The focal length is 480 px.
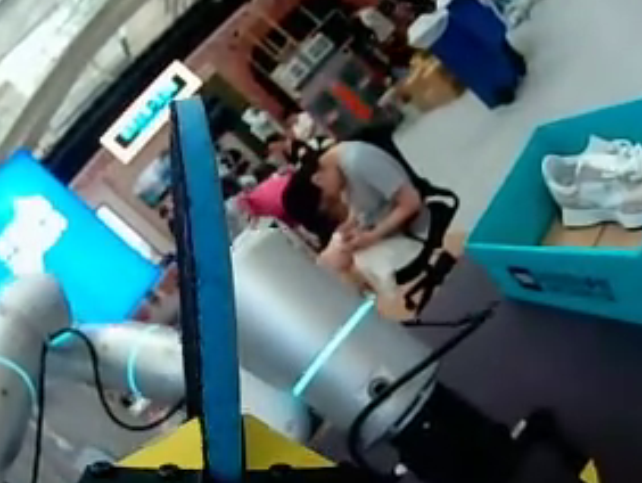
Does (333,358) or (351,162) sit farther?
(351,162)

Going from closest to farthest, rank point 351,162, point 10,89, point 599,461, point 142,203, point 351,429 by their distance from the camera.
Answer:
point 351,429 < point 599,461 < point 351,162 < point 10,89 < point 142,203

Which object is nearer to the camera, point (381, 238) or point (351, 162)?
point (351, 162)

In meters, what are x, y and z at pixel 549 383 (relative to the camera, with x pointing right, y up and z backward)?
(0.330, -0.195, -0.604)

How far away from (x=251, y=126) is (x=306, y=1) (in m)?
1.946

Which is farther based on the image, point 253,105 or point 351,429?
point 253,105

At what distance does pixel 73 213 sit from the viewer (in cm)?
137.7

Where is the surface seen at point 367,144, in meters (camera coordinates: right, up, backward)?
(0.202, 0.400, -1.976)

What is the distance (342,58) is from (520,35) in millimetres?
2216

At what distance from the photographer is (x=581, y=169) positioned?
687 millimetres

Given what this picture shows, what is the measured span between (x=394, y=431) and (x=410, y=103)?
522.3cm

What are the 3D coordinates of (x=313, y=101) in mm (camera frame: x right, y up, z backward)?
(-60, 1636, -5478)

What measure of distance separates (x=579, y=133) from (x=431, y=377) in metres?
0.621

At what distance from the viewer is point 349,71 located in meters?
5.498

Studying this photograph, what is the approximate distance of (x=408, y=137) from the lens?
16.399ft

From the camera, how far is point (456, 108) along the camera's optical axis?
14.384 ft

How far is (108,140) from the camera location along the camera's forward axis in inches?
247.24

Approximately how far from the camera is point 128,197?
635.1cm

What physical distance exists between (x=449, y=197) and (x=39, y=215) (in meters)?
1.776

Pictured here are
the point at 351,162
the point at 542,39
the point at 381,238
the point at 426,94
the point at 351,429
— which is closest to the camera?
the point at 351,429

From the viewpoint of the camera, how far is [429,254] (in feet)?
7.021

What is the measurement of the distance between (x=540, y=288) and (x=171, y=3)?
692.6 centimetres

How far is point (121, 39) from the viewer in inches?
234.46
